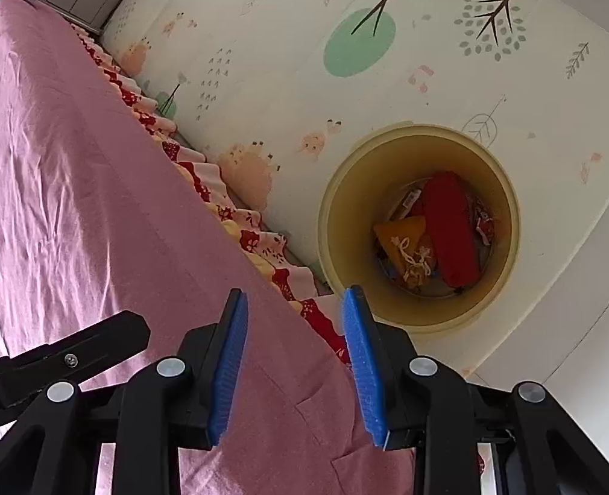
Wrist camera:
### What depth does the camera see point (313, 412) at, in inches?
Approximately 14.6 inches.

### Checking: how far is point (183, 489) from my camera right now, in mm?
I'd estimate 295 millimetres.

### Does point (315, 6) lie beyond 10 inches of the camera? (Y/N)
Y

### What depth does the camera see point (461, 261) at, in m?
Depth: 0.605 metres.

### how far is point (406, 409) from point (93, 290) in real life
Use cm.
I'd say 39.6 centimetres.

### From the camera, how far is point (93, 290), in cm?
The camera is 37.4 centimetres from point (93, 290).

